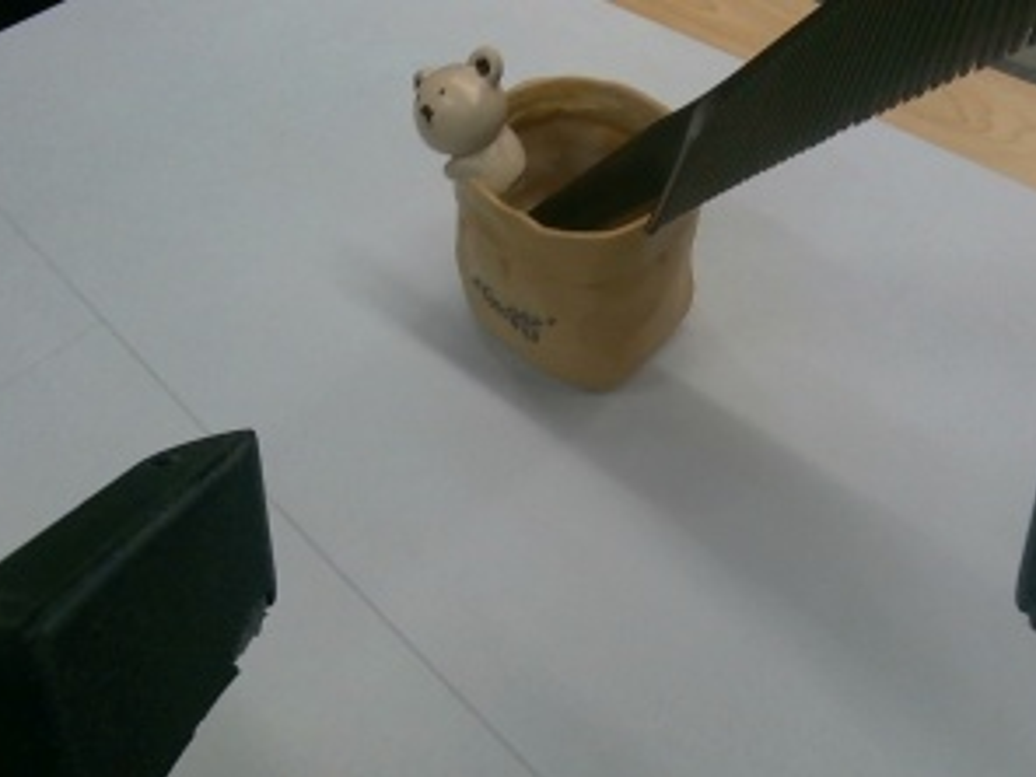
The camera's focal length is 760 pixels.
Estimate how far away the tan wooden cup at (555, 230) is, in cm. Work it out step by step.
Actual span ≈ 7.2 cm
Endpoints: (460, 223), (690, 242)
Span in pixels = √((690 − 460)² + (242 − 223)²) = 231 px
Depth = focal length × actual span ÷ span in pixels = 760 × 7.2 ÷ 231 = 23.7 cm
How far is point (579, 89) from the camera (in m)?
0.249
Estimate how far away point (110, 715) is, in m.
0.063
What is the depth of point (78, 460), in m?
0.273
